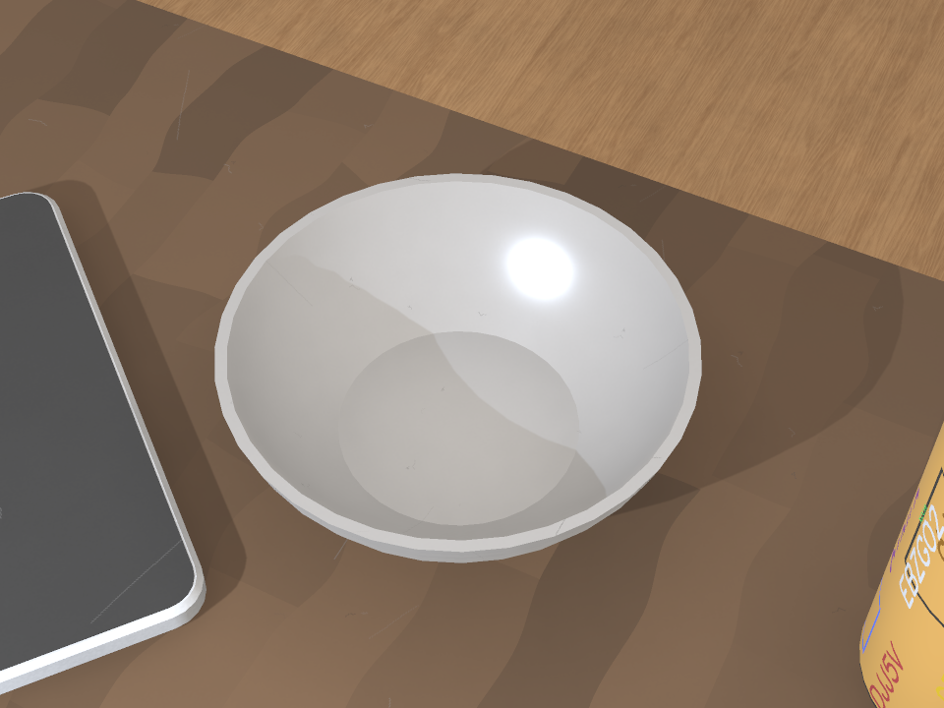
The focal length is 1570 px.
Could you estimate how far pixel [628, 409] is from the camera? No need to be exact. Answer in a sentence.
Relative to the camera, pixel [628, 409] sits at a depth of 16 inches.

how about pixel [93, 534], is it farther than 20 inches from the camera
True or false?
false

Camera-to-bowl at [457, 366] range? No need to be exact. Answer in a sentence.
In camera coordinates, the bowl at [457, 366] has a depth of 17 inches.

Can you measure the bowl at [457, 366] to pixel [248, 206]? No need to be exact. Answer in a sentence.
The real-world distance between the bowl at [457, 366] and pixel [248, 206] is approximately 4 inches.

farther from camera: pixel [248, 206] than pixel [265, 256]? True or false?
true

Would you say pixel [402, 455] lies more than 7 inches from where the camera is? True or false?
true

Give me the depth of pixel [407, 114]. No need to be exact. Answer in a sentence.
Pixel [407, 114] sits 19 inches from the camera.

Quick one: depth of pixel [238, 590]? No need to be exact. Answer in a sentence.
The estimated depth of pixel [238, 590] from the camera is 15 inches.

